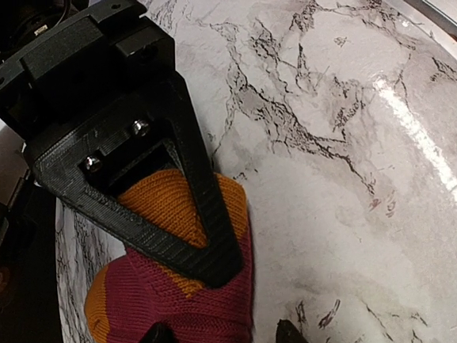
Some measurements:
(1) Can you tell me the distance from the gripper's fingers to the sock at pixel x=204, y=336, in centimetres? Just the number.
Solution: 0.7
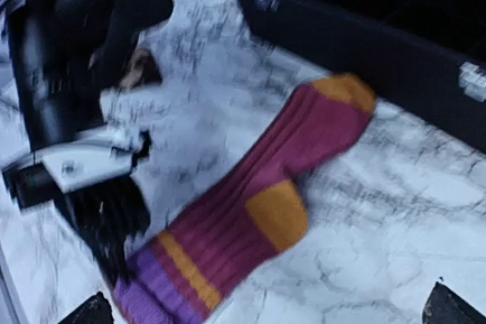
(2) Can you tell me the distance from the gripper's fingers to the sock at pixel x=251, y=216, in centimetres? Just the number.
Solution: 17.5
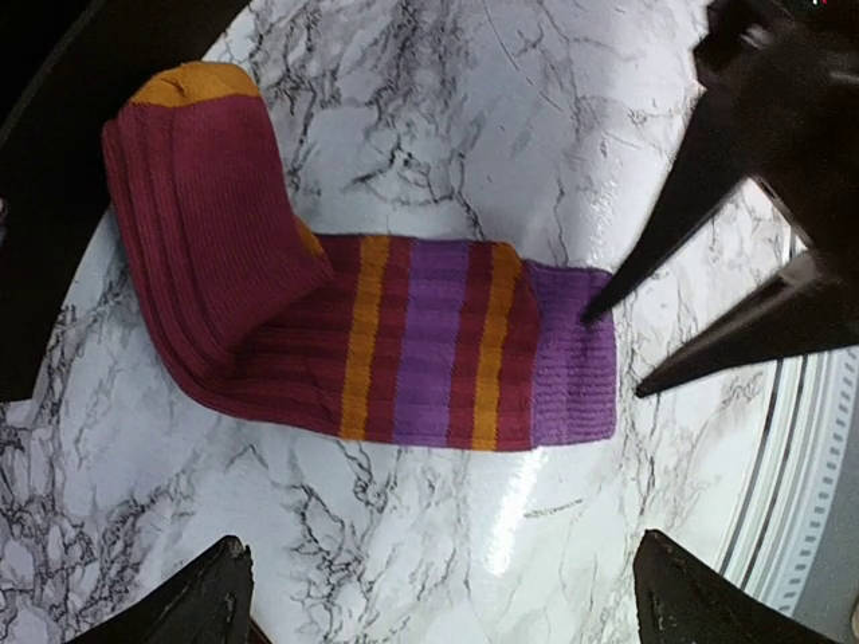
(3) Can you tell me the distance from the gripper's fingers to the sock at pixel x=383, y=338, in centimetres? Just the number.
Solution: 9.9
